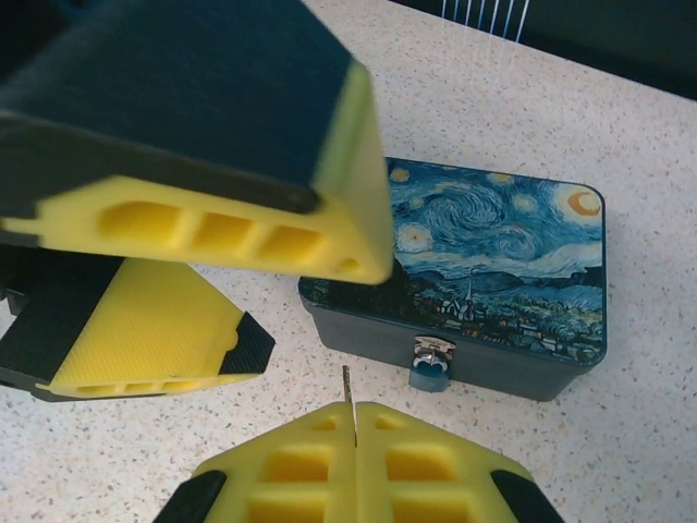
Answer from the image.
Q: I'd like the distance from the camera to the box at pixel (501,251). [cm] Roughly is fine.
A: roughly 26 cm
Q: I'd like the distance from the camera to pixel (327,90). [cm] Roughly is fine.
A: roughly 7 cm
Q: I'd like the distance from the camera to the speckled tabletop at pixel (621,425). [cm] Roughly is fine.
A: roughly 27 cm
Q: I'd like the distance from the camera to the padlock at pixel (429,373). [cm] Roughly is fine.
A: roughly 27 cm
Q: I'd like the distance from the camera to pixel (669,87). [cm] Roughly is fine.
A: roughly 45 cm
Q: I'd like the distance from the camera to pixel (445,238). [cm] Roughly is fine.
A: roughly 27 cm
